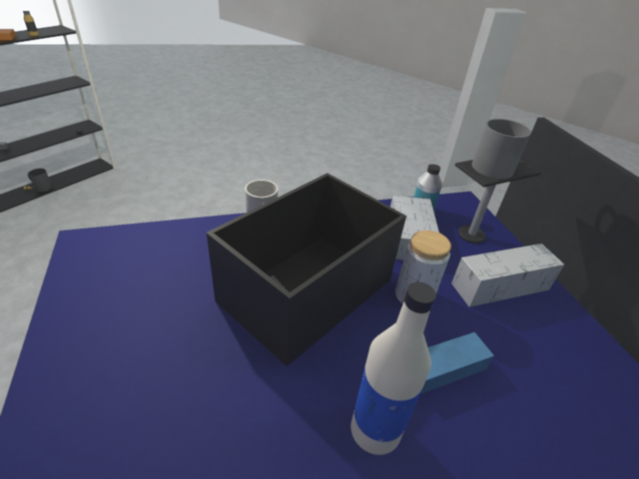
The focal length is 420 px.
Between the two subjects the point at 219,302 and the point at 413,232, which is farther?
the point at 413,232

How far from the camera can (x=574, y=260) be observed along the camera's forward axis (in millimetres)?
1030

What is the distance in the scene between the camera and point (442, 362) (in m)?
0.680

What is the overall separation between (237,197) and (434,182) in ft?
5.144

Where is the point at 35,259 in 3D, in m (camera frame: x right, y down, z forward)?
(-1.284, 0.092, 1.879)

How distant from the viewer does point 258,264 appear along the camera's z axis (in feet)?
2.728

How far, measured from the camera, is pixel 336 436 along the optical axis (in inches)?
24.24

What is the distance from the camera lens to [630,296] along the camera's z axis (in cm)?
90.1

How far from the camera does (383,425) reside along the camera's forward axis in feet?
1.793

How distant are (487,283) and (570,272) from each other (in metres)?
0.394

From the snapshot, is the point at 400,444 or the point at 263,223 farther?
the point at 263,223

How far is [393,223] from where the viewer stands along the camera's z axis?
0.747m

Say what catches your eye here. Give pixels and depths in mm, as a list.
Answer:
- block (456, 361): 684 mm
- jar (423, 261): 738 mm
- bottle (430, 185): 998 mm

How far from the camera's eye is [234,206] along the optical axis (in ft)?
7.566

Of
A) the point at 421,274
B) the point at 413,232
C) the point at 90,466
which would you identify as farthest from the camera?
the point at 413,232

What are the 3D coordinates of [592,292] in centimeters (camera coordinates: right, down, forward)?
(65.1, 12.7, 99.2)

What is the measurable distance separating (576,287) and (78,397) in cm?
109.0

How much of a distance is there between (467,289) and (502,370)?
16.9 cm
